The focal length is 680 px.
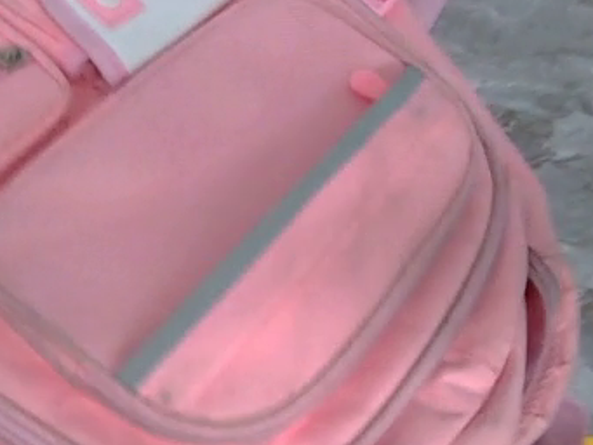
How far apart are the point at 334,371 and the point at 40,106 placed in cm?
16.4

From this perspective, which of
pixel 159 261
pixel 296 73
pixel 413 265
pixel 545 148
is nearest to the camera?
pixel 159 261

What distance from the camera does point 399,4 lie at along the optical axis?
1.343ft

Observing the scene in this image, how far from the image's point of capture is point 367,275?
279mm

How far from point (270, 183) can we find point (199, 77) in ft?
0.205

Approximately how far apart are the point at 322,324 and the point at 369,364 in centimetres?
2.7

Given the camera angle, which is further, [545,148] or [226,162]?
[545,148]

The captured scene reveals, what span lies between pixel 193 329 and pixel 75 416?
0.173 feet

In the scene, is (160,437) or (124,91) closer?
(160,437)

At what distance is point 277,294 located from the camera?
0.855ft

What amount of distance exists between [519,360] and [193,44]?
0.206 metres

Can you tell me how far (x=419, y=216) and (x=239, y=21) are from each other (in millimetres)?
128

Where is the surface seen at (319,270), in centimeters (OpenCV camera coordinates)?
(0.9, 1.9, 27.1)

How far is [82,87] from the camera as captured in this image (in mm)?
313

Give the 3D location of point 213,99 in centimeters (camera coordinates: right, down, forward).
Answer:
(-3.7, -5.4, 30.7)

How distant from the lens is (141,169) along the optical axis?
277mm

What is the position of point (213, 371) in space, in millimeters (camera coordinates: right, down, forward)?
(-31, 54, 245)

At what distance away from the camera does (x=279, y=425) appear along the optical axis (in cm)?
24.7

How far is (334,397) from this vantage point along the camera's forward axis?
10.36 inches

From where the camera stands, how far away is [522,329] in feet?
1.022

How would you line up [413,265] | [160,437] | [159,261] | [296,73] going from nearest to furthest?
[160,437], [159,261], [413,265], [296,73]

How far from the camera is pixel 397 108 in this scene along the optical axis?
0.314 metres

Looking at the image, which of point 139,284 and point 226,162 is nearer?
point 139,284
